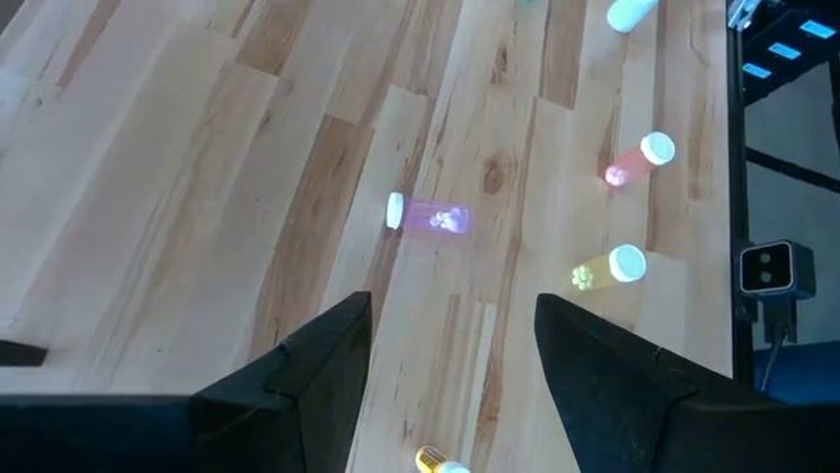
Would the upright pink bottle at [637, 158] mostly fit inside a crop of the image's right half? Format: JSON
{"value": "yes"}

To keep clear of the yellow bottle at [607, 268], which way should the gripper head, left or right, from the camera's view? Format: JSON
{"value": "left"}

